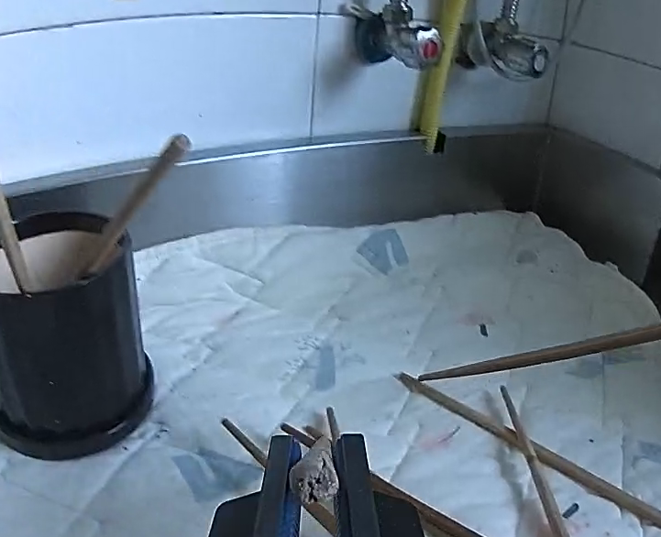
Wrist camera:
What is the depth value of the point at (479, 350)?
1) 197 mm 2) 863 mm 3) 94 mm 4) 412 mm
4

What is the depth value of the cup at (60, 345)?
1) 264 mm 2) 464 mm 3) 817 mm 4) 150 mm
1

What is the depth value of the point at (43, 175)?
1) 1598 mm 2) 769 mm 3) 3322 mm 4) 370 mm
4

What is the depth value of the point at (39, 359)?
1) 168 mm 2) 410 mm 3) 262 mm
3

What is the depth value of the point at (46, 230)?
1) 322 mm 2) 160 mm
1

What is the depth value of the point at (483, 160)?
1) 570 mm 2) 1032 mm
1

